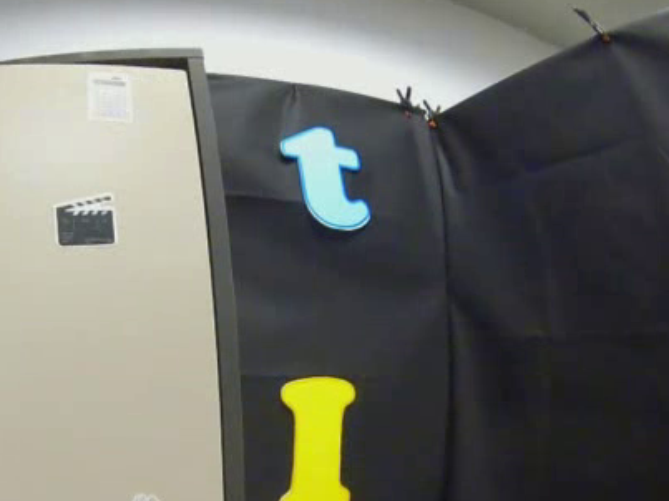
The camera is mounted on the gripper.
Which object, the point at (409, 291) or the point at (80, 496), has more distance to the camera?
point at (409, 291)
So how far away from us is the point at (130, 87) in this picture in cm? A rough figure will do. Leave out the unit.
39
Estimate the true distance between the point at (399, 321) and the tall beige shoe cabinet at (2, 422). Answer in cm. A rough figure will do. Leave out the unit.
95
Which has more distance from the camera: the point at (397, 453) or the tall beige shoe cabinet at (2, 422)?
point at (397, 453)
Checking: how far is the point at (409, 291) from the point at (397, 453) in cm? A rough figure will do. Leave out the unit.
39
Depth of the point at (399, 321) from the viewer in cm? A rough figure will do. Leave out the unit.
115
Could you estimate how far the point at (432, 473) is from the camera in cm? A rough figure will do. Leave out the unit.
107
